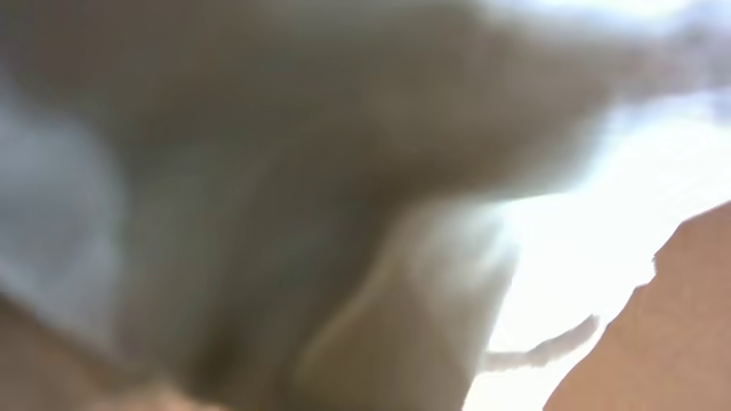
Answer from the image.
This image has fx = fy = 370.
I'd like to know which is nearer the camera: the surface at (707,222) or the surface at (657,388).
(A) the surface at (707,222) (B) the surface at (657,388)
(A)
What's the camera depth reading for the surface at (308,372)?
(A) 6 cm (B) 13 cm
(A)
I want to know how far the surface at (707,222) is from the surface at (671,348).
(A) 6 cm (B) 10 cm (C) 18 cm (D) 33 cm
(B)
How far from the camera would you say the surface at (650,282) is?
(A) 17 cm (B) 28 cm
(B)
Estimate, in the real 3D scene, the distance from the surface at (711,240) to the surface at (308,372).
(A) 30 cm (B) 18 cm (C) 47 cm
(A)
